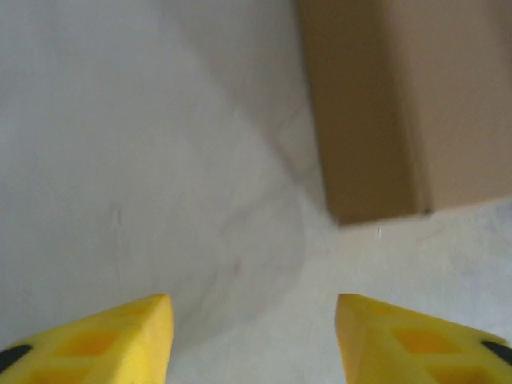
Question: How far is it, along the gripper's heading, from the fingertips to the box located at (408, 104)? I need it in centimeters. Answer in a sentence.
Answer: Counting only the direction the gripper points, the box located at (408, 104) is ahead of the jaw tips by 5.3 centimeters.

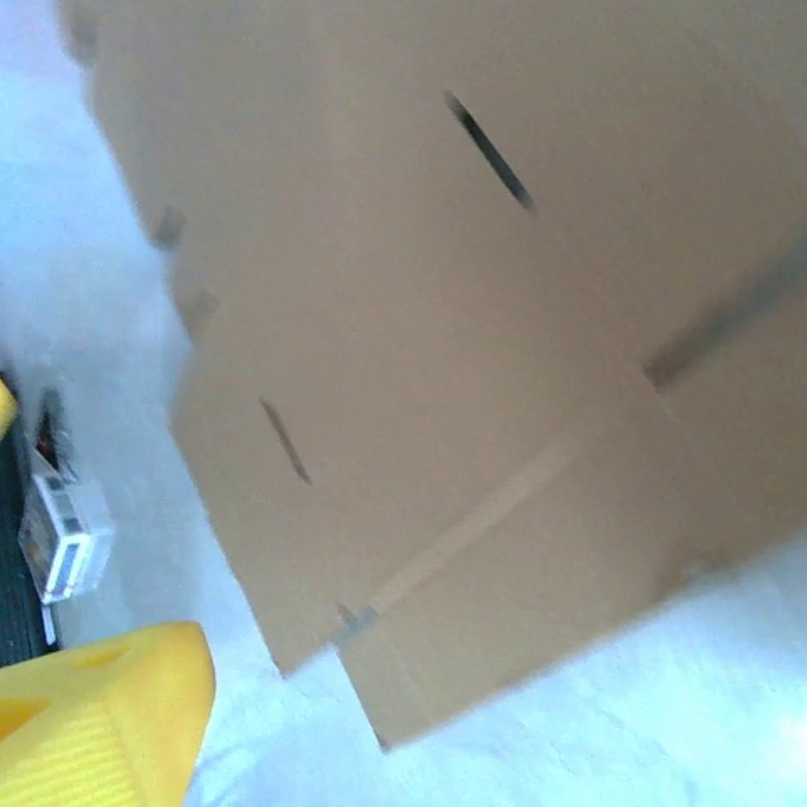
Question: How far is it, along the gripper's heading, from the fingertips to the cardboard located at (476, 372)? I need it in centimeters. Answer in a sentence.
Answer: Counting only the direction the gripper points, the cardboard located at (476, 372) is ahead of the jaw tips by 12.5 centimeters.

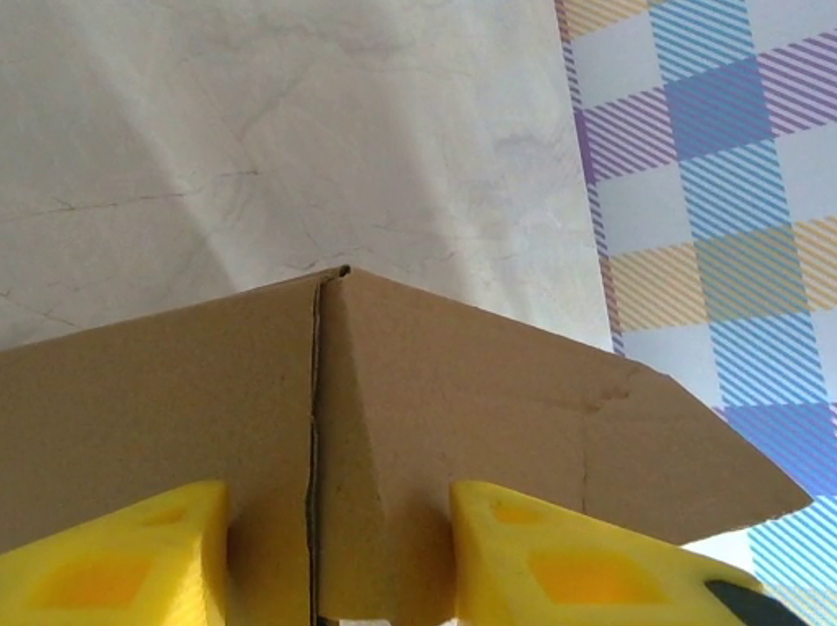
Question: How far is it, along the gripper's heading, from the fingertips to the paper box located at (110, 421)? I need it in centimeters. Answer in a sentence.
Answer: Counting only the direction the gripper points, the paper box located at (110, 421) is ahead of the jaw tips by 3.2 centimeters.

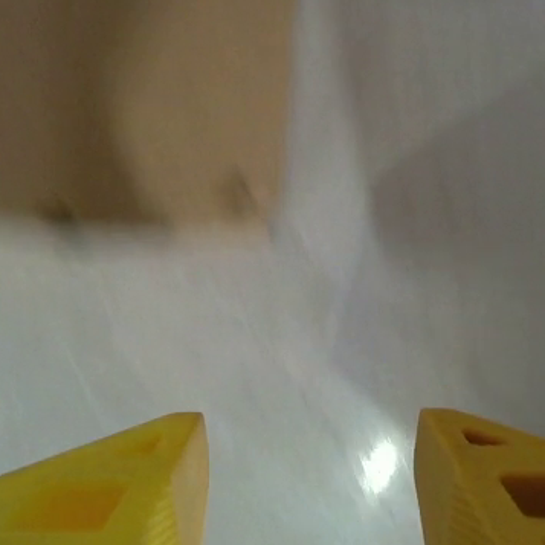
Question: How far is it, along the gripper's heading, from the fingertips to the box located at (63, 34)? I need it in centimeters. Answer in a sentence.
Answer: Counting only the direction the gripper points, the box located at (63, 34) is ahead of the jaw tips by 8.4 centimeters.

